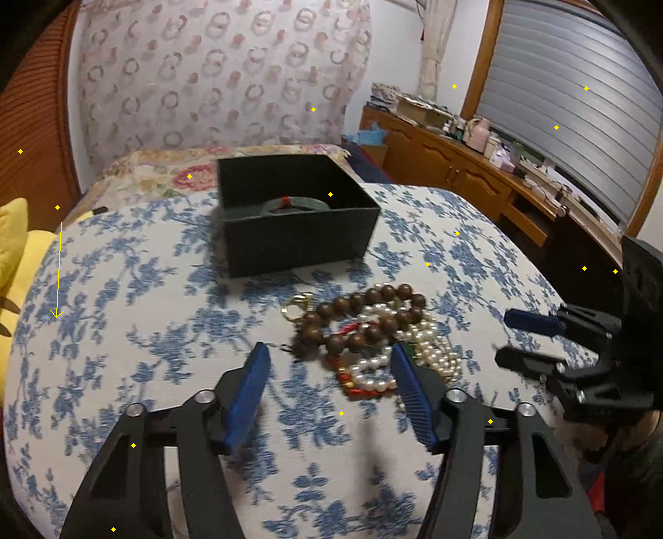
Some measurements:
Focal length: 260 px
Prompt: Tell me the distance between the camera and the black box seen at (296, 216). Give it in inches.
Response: I'd say 6.9 in.

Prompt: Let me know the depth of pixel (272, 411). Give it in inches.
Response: Pixel (272, 411) sits about 5.3 in away.

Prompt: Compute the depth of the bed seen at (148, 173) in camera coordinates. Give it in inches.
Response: Somewhere near 33.2 in.

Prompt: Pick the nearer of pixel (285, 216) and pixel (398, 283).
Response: Pixel (285, 216), it seems.

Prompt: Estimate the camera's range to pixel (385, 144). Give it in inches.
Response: I'd estimate 68.3 in.

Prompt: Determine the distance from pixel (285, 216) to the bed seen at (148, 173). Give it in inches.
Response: Roughly 44.1 in.

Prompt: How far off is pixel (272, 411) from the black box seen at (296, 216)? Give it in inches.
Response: About 5.1 in.

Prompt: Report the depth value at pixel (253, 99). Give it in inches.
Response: About 59.3 in from the camera.

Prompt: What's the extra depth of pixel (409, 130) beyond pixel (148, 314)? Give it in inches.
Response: It's 53.8 in deeper.

